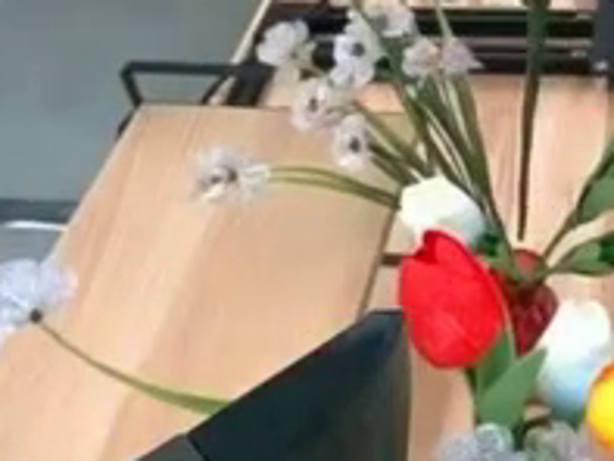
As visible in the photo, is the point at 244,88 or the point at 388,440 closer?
the point at 388,440

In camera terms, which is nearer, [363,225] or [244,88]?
[363,225]

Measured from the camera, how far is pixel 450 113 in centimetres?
53.1

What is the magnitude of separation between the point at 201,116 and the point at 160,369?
0.203m

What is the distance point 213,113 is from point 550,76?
0.342m

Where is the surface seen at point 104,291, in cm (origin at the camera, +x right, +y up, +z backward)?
(-11.0, -3.4, -61.4)

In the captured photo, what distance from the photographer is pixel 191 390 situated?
0.553 metres

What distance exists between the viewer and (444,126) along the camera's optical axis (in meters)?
0.529

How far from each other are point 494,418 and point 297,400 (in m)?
0.286

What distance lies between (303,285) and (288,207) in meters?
0.065

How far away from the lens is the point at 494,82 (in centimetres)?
89.8

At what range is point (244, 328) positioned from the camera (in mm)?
573

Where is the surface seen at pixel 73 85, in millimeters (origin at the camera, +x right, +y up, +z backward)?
(-509, 331, -2434)

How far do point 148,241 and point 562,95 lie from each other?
41.3 cm

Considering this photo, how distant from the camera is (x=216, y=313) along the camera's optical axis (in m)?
0.584

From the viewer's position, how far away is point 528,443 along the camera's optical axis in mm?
361

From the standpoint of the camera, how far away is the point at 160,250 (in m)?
0.626

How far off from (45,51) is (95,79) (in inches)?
7.61

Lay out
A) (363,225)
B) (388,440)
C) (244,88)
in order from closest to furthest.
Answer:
(388,440) < (363,225) < (244,88)

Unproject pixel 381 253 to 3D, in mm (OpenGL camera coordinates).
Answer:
(45, -13, -592)

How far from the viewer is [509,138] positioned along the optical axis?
843mm

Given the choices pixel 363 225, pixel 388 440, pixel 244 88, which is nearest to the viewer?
pixel 388 440
